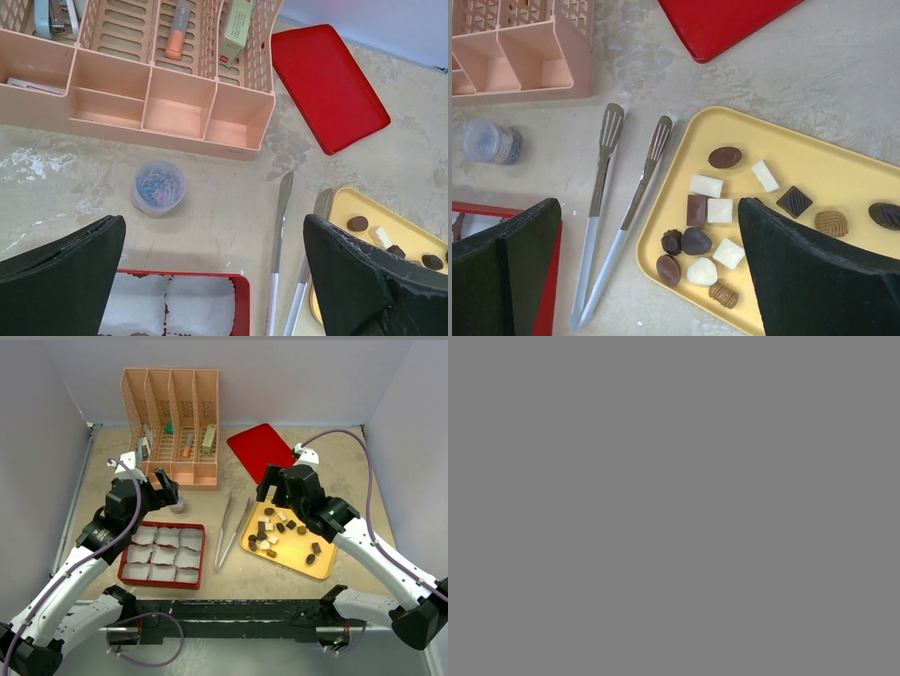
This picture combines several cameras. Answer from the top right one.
How far should you strafe to line up with the chocolate near column 696, row 241? A rough figure will do. Reply in plain English.
Answer:
5 cm to the right to line up with the chocolate near column 696, row 241.
